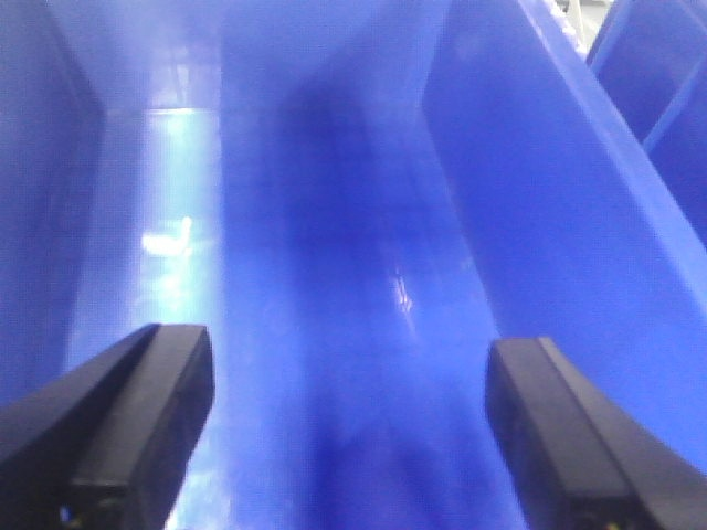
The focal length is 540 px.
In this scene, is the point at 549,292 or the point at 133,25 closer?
the point at 549,292

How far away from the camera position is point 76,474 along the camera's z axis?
0.246 feet

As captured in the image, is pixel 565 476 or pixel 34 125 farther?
pixel 34 125

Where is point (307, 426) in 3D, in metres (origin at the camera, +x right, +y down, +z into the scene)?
(-0.019, 0.113, 0.332)

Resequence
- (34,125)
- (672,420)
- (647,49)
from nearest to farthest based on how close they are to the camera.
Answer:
1. (672,420)
2. (34,125)
3. (647,49)

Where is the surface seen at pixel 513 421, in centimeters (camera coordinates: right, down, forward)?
(3.0, 3.1, 9.5)

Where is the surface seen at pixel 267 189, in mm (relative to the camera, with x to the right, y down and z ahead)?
(-58, -41, 438)

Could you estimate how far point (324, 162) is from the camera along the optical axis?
0.461m

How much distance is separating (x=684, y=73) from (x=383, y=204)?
224 mm

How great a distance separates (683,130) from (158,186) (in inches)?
15.07

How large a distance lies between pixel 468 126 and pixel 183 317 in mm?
244

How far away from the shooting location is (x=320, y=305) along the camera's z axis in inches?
14.98

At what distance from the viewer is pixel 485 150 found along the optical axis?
15.03 inches

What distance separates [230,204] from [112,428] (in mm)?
350

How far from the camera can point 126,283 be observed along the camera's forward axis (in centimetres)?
37.6

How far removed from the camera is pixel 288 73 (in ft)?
1.514

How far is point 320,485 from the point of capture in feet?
1.029

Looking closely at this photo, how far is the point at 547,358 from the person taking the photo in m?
0.103

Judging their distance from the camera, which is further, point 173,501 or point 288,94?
point 288,94

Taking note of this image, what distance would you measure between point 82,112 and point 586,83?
370 mm

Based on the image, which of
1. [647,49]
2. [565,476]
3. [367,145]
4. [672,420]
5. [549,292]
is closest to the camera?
[565,476]

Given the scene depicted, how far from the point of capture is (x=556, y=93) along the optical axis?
0.977 feet

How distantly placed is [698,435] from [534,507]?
0.176 m
